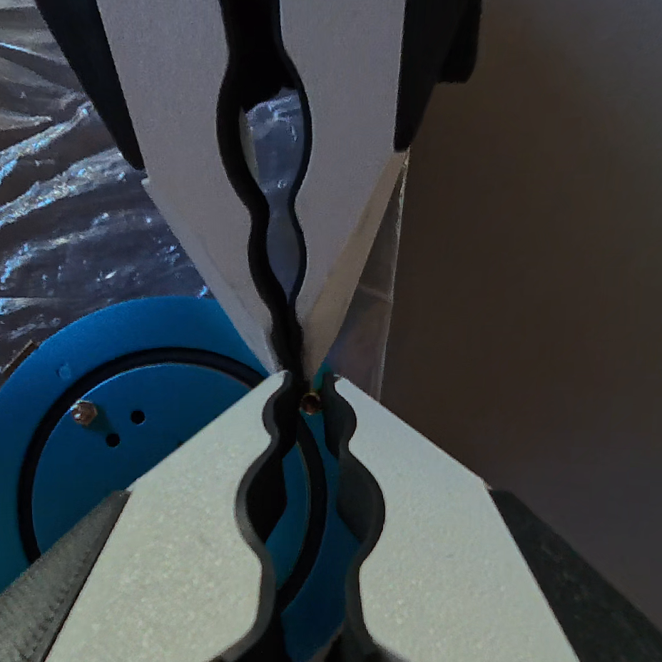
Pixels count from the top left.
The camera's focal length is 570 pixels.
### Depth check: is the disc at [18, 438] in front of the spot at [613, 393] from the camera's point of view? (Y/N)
Y.

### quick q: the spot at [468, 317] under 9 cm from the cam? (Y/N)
N.

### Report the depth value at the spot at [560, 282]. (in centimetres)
~20.4 cm.

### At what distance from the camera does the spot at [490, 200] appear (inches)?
~8.3 in.

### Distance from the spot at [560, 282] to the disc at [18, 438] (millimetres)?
~180 mm.

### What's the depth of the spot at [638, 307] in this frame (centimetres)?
~20.2 cm.

